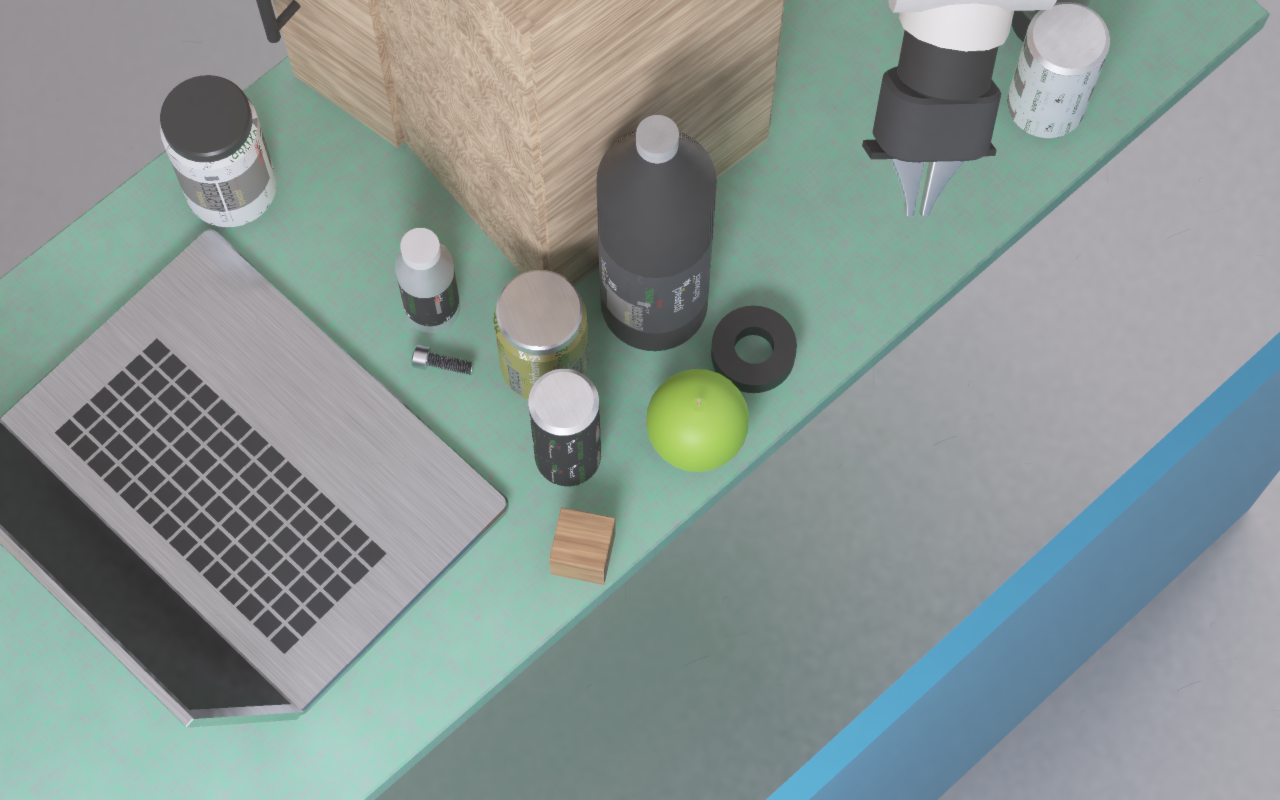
The camera sees the cube at <582, 546> at a depth of 6.3 feet.
The estimated depth of the bottle at <655, 235> from the camera is 5.9 feet.
Pixel <273, 713> lies at roughly 6.1 feet from the camera.
Measured from the camera, pixel <118, 282> is 6.7 feet away.
Pixel <470, 155> lies at roughly 6.3 feet from the camera.
Measured from the camera, the farther of pixel <241, 472> and pixel <1230, 546> is pixel <1230, 546>.
The z-distance from the camera to pixel <381, 104> is 6.6 feet.
The straight-line distance between the cube at <582, 546> and the bottle at <655, 235> is 0.9 feet.
